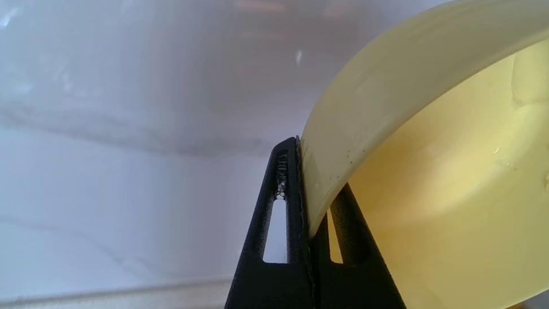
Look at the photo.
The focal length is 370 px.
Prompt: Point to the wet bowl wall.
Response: (465, 186)

